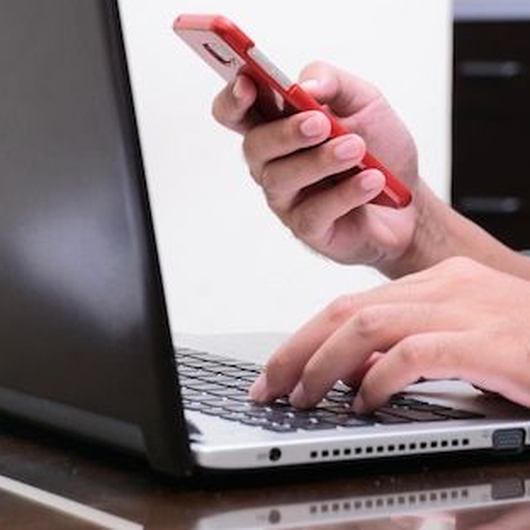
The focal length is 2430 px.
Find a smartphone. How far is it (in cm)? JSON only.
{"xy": [269, 85], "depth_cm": 122.2}
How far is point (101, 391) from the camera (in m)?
1.04
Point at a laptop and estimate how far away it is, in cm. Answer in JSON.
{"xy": [34, 187], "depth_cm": 105.4}
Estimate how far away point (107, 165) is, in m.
1.00
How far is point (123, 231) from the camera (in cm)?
100.0
